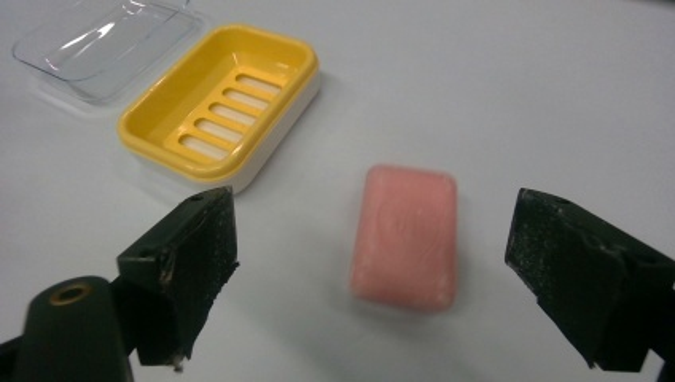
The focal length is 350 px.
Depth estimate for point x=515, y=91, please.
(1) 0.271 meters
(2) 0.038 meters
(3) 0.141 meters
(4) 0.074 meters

(1)

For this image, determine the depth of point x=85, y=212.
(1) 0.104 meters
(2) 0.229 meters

(2)

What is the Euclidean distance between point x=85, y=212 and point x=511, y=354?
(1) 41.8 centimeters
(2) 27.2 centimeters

(2)

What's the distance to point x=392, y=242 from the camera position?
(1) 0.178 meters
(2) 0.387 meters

(1)

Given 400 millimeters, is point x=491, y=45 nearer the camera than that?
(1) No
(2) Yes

(2)

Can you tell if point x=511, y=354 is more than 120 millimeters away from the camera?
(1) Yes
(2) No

(1)

